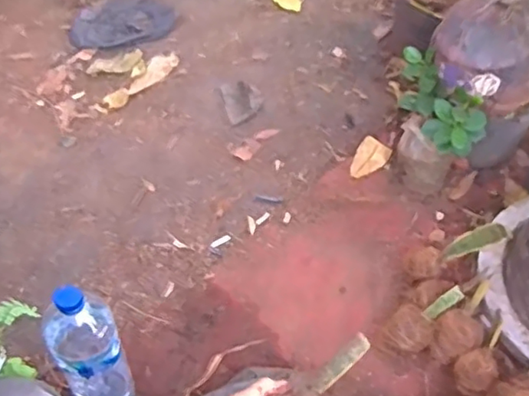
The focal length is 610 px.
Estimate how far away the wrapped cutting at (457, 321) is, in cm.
96.3
